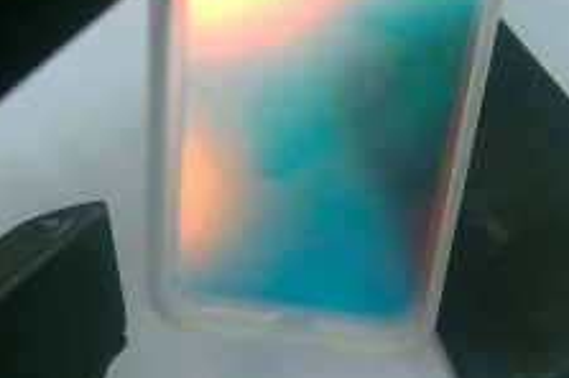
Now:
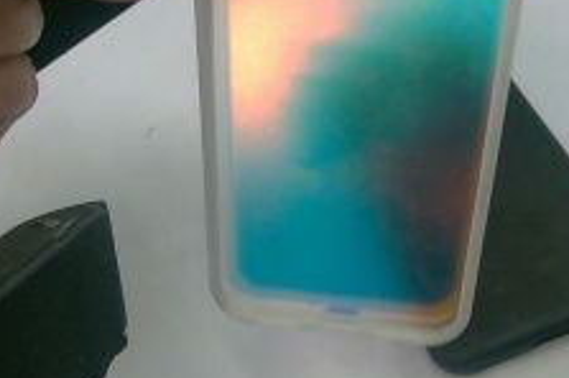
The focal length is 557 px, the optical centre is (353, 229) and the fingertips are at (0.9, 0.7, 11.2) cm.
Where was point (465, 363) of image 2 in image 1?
out of view
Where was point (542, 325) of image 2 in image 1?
out of view
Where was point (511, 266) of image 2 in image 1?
[556, 289]
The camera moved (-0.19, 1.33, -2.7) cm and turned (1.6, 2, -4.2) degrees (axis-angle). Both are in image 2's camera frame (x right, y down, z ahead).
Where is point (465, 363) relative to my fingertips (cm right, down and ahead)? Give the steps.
In image 1: out of view, so can't triangulate
Estimated depth ≈ 18.0 cm
Right of the camera = (x - centre x) · depth / focal length = (465 - 353) · 18.0 / 557 = 3.6 cm
Down from the camera = (y - centre y) · depth / focal length = (363 - 229) · 18.0 / 557 = 4.3 cm
Offset = (right, down, depth) - fingertips = (3.6, 4.3, 18.0) - (0.9, 0.7, 11.2) = (2.7, 3.6, 6.8) cm
Is that point where the fingertips would close? no
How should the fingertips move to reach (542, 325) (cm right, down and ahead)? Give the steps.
In image 1: out of view, so can't triangulate
Estimated depth ≈ 17.7 cm
Right of the camera = (x - centre x) · depth / focal length = (542 - 353) · 17.7 / 557 = 6.0 cm
Down from the camera = (y - centre y) · depth / focal length = (325 - 229) · 17.7 / 557 = 3.1 cm
Offset = (right, down, depth) - fingertips = (6.0, 3.1, 17.7) - (0.9, 0.7, 11.2) = (5.1, 2.4, 6.5) cm
Is that point where the fingertips would close? no
